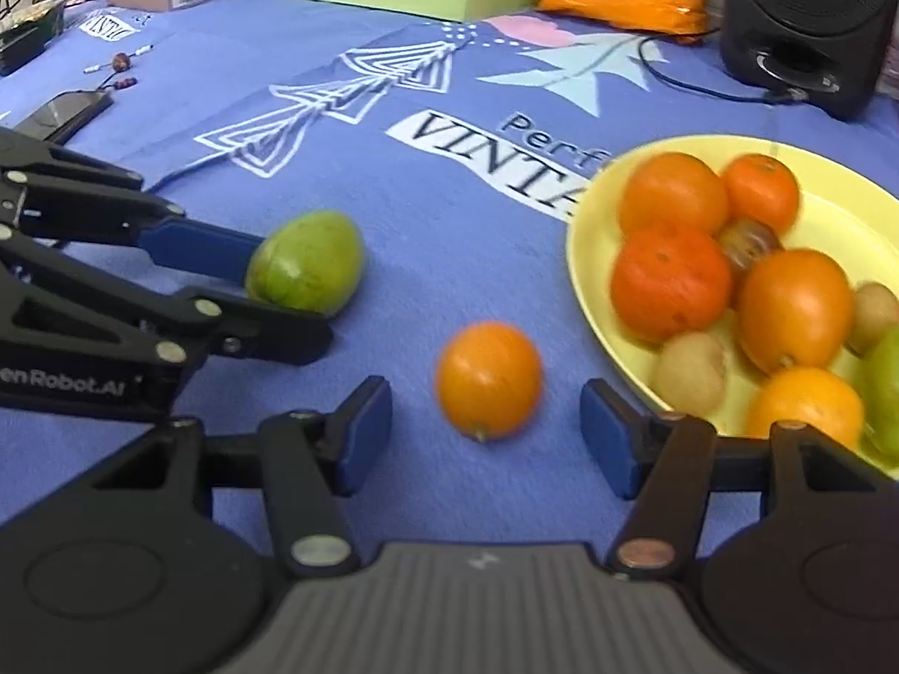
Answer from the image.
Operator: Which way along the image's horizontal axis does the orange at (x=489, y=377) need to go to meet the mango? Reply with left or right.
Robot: left
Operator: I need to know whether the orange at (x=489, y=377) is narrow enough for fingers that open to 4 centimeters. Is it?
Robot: yes
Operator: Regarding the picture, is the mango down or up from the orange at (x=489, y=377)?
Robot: up
